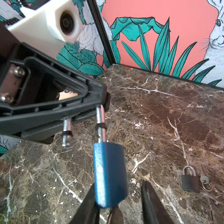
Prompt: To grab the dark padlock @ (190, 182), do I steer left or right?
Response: right

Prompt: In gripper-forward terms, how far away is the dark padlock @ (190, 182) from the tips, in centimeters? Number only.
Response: 11.5

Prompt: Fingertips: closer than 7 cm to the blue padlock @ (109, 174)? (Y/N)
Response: Y.

